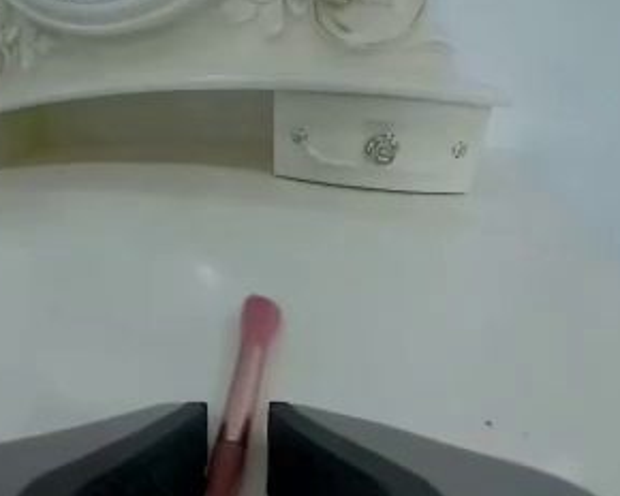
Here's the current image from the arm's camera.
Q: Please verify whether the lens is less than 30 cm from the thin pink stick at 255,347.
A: Yep
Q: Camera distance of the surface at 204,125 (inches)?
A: 14.1 in
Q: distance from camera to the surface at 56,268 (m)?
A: 0.172 m
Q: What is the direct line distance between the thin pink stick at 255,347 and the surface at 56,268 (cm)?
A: 15.3 cm
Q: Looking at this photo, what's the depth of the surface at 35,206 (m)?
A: 0.235 m
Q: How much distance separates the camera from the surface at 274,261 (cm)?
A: 19.4 cm
